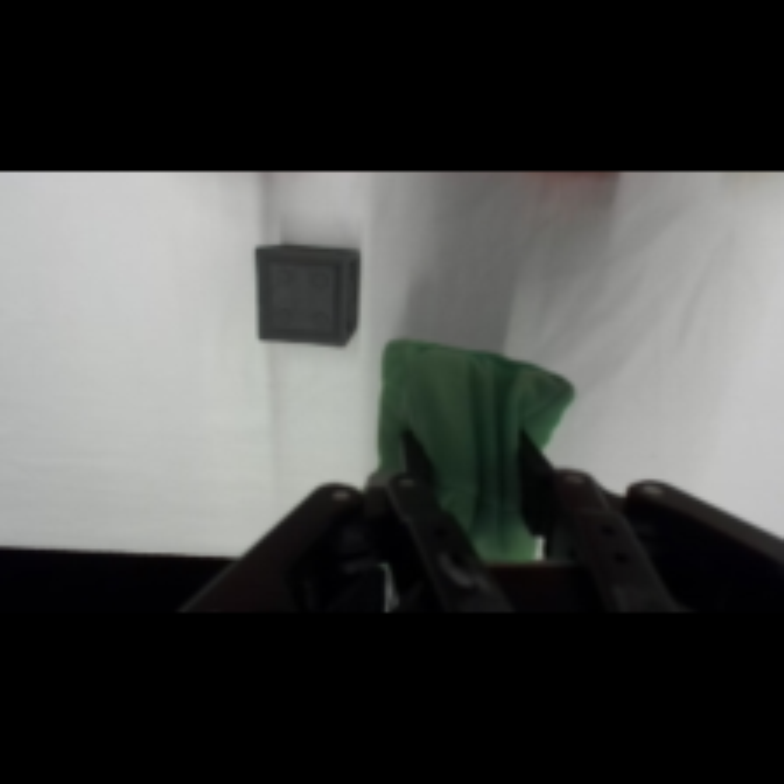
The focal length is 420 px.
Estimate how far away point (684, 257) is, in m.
0.28
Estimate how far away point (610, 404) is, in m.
0.32
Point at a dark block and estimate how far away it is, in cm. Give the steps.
Pixel: (306, 295)
Edge pixels: (308, 250), (308, 341)
Size in the image = 341 - 250 = 91 px
Real size ~ 5.4 cm
Depth = focal length * real size / size in the image = 420 * 5.4 / 91 = 24.9 cm
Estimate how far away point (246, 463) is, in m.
0.36
